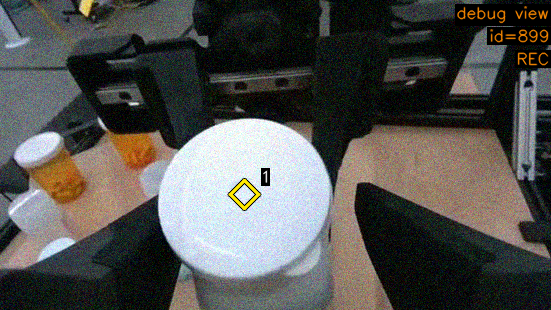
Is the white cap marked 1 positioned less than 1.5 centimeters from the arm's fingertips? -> no
